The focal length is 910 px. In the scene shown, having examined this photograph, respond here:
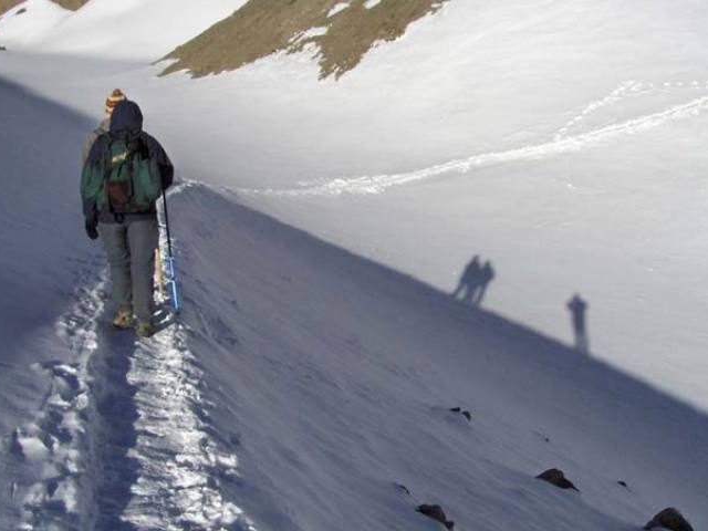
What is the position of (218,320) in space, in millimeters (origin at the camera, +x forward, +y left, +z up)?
(7698, 1145, -463)

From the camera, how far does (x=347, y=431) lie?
6.44 m

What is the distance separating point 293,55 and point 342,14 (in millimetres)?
3322

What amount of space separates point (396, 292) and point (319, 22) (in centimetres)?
2799

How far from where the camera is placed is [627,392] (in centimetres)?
1142

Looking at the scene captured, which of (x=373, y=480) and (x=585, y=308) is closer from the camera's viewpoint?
(x=373, y=480)

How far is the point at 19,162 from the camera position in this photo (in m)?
13.8

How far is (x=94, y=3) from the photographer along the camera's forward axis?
78.2 metres

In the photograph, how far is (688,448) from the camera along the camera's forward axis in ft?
33.4

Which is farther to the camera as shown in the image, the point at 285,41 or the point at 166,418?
the point at 285,41

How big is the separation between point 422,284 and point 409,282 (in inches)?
8.1

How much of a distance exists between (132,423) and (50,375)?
28.1 inches

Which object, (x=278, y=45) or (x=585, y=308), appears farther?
(x=278, y=45)

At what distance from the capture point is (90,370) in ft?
17.8

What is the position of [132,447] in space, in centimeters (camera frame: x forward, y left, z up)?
(452, 110, -90)

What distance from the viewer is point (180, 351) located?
6151 mm

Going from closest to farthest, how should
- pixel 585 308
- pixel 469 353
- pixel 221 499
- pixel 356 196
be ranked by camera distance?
1. pixel 221 499
2. pixel 469 353
3. pixel 585 308
4. pixel 356 196

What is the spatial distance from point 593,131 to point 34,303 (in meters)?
17.7

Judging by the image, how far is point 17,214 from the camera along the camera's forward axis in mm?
9834

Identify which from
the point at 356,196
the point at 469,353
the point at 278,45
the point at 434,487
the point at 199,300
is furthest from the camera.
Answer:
the point at 278,45

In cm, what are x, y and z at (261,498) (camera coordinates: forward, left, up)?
(429, 44, -110)

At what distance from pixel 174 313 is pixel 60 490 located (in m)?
3.32

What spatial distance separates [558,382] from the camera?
11431mm
